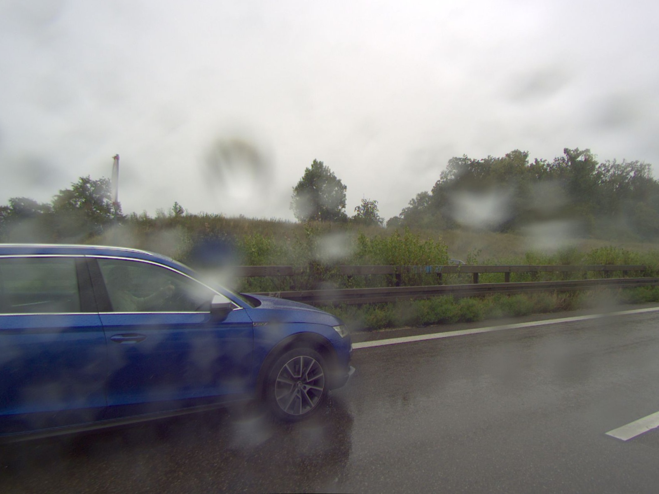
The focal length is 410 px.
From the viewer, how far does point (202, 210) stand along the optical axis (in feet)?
127

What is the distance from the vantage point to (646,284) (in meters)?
15.0

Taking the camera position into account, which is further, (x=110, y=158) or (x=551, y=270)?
(x=551, y=270)

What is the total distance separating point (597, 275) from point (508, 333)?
6.65m

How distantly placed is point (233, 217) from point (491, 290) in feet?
108

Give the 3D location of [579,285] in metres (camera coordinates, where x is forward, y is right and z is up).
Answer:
(12.95, 7.75, -1.16)

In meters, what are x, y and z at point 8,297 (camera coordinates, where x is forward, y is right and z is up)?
(2.54, -2.08, -0.32)

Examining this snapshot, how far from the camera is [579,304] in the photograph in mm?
12126

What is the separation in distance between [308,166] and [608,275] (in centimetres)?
4985

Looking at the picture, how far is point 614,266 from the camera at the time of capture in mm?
14684

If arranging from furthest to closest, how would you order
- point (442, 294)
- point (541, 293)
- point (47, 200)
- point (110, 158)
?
point (47, 200) → point (541, 293) → point (442, 294) → point (110, 158)

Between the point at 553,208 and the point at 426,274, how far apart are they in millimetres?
83434

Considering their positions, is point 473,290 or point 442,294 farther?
point 473,290

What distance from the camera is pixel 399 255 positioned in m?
9.39

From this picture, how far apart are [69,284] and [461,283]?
28.0 feet

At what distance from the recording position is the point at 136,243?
98.3 feet

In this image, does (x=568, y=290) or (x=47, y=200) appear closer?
(x=568, y=290)

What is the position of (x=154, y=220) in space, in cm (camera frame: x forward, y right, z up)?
(3509, -1545, 221)

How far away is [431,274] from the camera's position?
33.7 ft

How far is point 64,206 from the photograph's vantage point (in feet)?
185

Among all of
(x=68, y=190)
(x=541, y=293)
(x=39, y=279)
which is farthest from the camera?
(x=68, y=190)

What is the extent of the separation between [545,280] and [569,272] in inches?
72.2

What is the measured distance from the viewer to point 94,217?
61730 millimetres
